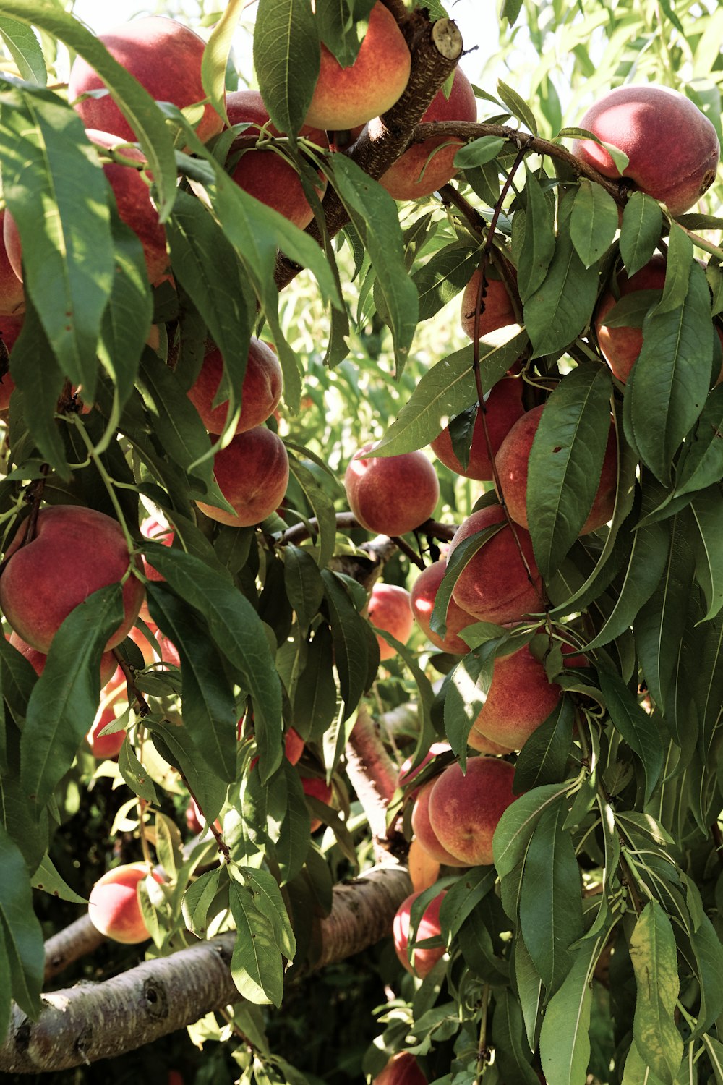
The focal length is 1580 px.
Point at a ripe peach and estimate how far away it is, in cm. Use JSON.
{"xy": [152, 69], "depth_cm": 85.6}
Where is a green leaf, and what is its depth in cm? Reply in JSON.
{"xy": [66, 692], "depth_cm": 74.1}
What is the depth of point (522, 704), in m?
1.030
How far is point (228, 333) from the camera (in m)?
0.729
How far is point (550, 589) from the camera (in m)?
1.012
